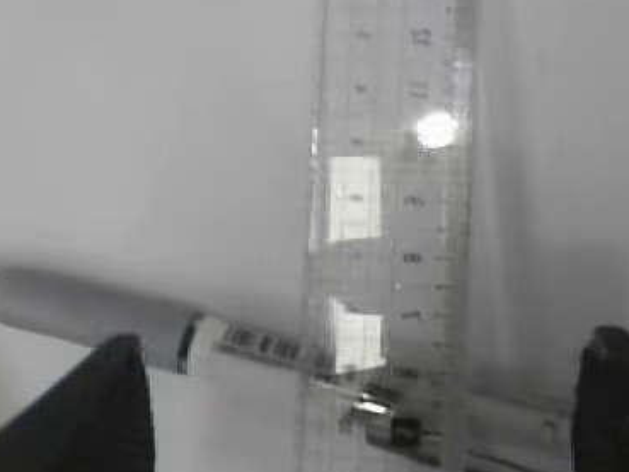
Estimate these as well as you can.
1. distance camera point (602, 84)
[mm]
151 mm
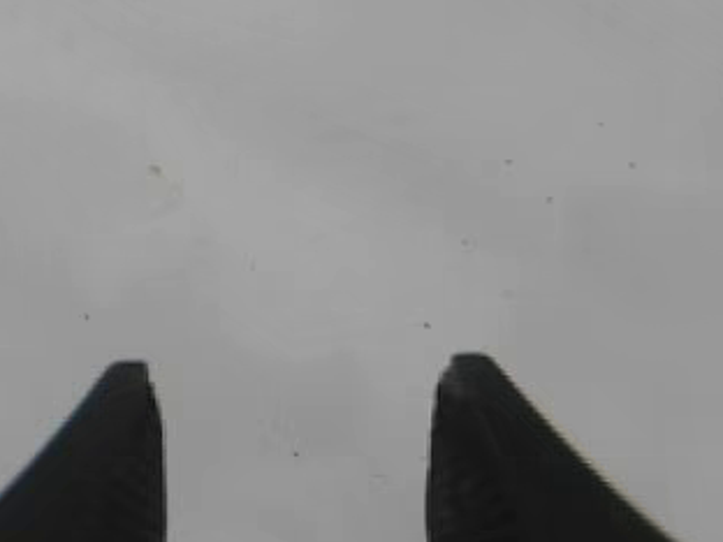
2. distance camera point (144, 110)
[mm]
281 mm
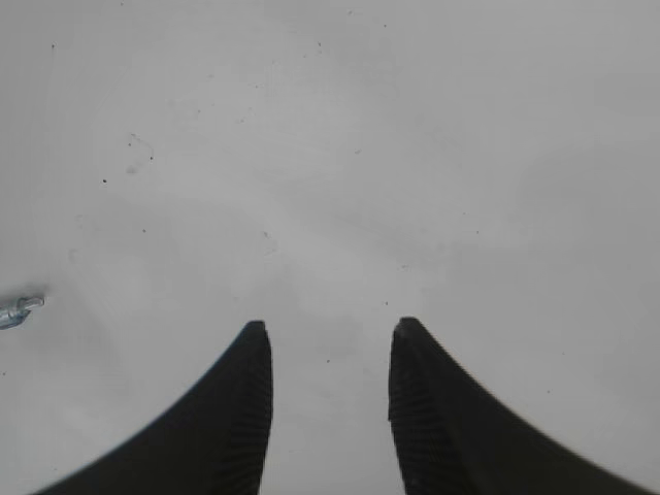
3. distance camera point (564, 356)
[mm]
290 mm
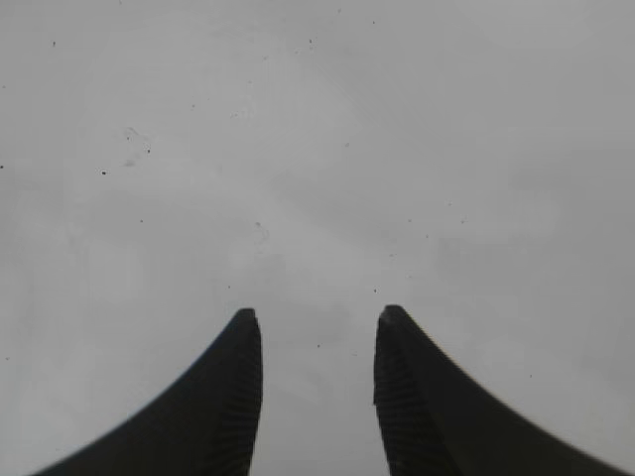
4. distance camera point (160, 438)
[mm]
68 mm
